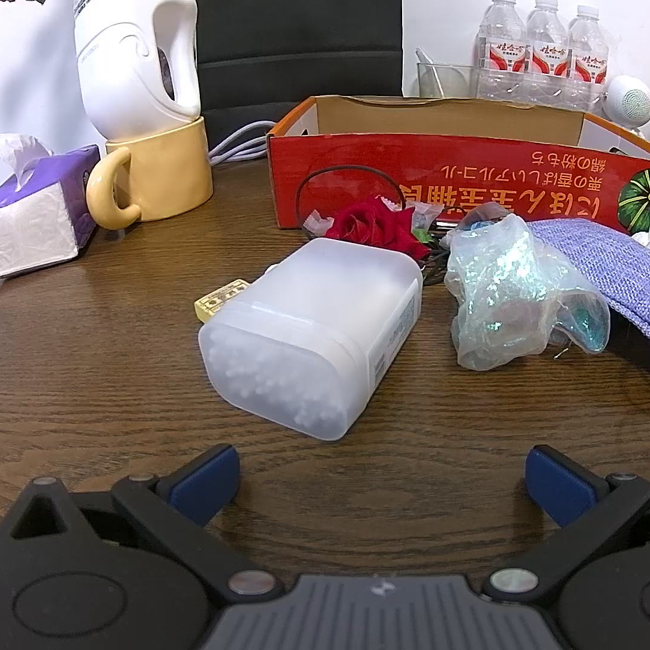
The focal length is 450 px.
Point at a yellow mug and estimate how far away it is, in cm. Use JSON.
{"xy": [158, 176], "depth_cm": 32.2}
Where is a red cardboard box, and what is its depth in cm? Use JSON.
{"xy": [545, 162], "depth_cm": 27.8}
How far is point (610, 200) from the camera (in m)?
0.294
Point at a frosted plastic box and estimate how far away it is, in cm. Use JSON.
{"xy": [305, 344], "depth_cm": 14.6}
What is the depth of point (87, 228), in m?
0.306
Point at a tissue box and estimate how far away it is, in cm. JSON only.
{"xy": [35, 225], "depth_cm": 25.9}
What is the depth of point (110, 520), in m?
0.078
